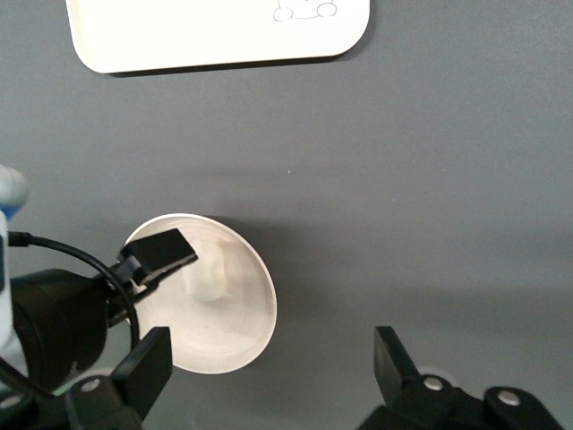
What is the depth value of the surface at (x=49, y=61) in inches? ~15.1 inches
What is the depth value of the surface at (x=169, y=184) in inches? ~15.4 inches
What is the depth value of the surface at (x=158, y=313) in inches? ~16.9 inches
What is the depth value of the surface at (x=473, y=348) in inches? ~14.4 inches
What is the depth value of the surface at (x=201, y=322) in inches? ~16.6 inches
